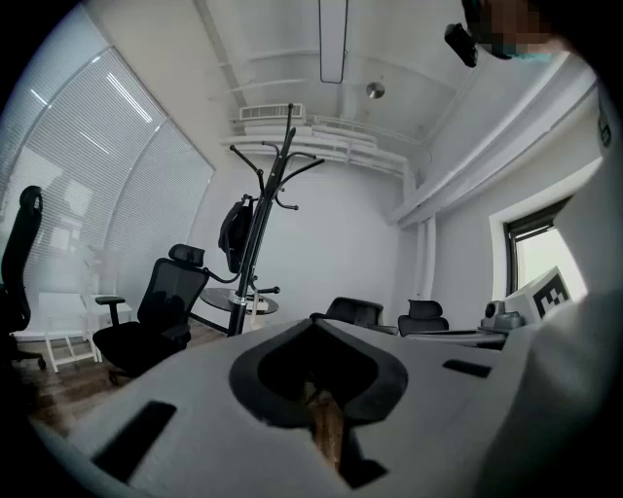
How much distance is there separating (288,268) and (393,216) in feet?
5.091

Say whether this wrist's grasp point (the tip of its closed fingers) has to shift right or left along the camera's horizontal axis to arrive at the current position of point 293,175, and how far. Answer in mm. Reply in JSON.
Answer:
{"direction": "left", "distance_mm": 75}

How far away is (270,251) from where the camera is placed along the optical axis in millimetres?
1957

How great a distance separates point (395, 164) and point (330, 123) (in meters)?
1.088

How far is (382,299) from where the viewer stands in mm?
1720

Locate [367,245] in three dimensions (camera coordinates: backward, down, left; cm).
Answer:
(-186.8, -2.8, -73.1)

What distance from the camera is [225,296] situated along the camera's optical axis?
4.185ft

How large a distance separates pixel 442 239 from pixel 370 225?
2.998 ft

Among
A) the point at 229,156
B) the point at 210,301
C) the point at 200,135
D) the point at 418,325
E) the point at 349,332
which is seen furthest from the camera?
the point at 229,156

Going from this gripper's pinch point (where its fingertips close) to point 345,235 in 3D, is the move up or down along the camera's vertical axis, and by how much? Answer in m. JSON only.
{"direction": "up", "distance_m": 0.211}

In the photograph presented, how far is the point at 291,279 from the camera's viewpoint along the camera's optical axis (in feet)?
6.082

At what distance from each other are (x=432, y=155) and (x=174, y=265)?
3024 mm

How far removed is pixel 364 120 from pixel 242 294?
97.68 inches

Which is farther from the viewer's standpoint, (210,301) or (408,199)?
(408,199)

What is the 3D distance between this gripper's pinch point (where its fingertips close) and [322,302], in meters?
1.778

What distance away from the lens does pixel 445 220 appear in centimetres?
131.4

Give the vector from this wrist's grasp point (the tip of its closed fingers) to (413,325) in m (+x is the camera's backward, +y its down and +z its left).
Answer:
(-0.799, 0.537, -0.758)

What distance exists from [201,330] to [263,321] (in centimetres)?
94.9

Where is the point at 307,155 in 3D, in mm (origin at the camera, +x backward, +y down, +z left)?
(-646, -451, 23)

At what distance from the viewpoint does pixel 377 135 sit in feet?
5.464

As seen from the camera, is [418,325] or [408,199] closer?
[418,325]

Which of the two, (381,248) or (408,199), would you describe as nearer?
(408,199)

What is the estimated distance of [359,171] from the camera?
209.6cm

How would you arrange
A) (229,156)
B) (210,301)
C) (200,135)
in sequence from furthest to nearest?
(229,156) → (200,135) → (210,301)

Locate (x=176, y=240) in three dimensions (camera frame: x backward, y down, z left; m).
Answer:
(-1.555, -0.093, 1.804)

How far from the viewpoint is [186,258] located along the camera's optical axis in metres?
1.075

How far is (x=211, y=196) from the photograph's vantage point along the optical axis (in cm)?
203.0
